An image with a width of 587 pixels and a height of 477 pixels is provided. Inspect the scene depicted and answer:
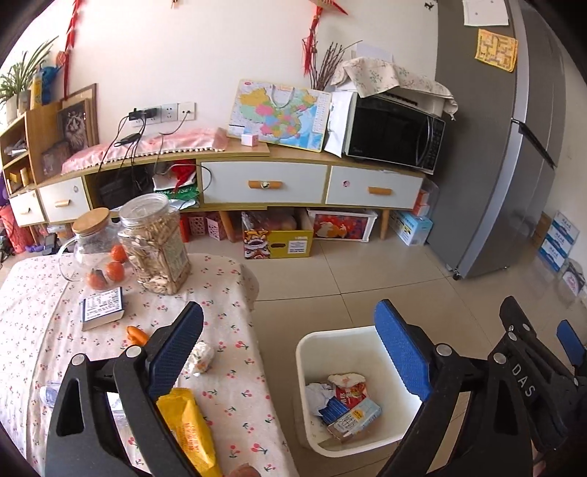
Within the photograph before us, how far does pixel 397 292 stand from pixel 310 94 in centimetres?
91.5

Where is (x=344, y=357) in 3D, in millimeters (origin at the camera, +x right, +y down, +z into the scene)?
(118, 242, 426)

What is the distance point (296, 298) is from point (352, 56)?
1.106 metres

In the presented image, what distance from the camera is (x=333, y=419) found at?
1.257 ft

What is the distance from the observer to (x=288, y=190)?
2.824 ft

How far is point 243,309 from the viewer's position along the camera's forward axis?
13.87 inches

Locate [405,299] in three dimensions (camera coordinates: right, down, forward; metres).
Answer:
(0.467, 0.229, 0.804)

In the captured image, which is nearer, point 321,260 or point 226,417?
point 226,417

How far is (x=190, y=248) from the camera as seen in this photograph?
0.946 metres

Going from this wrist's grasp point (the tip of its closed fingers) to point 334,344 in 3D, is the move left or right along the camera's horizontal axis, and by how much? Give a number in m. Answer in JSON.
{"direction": "right", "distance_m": 0.085}

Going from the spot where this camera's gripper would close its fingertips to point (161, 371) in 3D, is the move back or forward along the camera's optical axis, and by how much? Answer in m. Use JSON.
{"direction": "back", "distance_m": 0.067}

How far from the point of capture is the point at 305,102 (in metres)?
0.840

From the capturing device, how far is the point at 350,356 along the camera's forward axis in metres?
0.427

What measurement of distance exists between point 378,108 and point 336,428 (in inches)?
37.66

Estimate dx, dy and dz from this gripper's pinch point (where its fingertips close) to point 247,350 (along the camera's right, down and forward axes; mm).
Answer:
(-58, 117, 160)

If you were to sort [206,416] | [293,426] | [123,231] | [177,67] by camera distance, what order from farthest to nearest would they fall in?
1. [177,67]
2. [293,426]
3. [123,231]
4. [206,416]

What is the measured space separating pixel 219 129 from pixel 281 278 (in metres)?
0.670

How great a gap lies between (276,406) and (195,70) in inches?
50.27

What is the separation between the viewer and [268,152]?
2.515 ft

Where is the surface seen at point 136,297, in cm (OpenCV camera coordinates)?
(-26.8, 9.5, 32.4)

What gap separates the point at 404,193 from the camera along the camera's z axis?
941 mm

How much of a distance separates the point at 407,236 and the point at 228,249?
928 mm

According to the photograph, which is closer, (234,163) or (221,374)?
(221,374)

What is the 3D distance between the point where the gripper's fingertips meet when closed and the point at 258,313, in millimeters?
621

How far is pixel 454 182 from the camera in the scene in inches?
34.22

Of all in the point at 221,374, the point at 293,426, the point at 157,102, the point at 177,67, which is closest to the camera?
the point at 221,374
